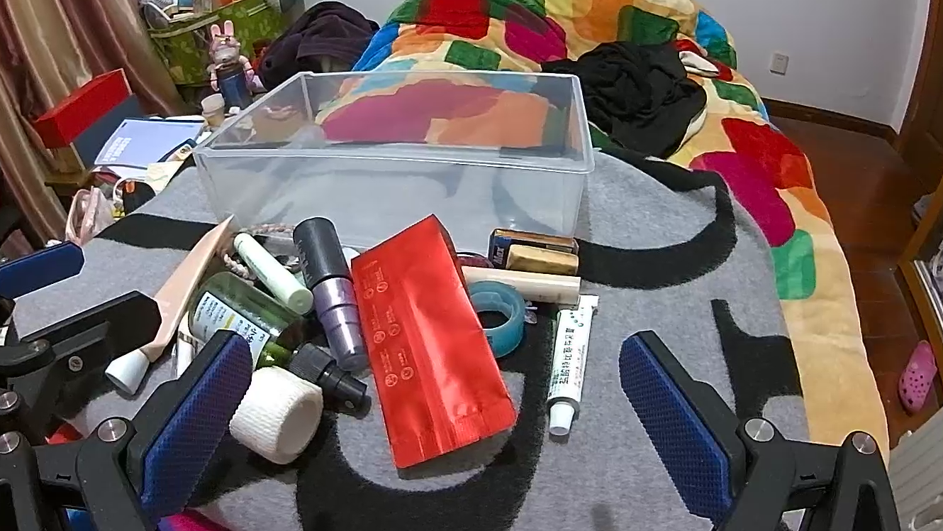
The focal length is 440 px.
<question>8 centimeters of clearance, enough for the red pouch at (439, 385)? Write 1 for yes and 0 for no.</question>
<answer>1</answer>
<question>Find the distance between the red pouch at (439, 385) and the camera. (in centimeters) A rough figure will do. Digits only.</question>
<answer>17</answer>
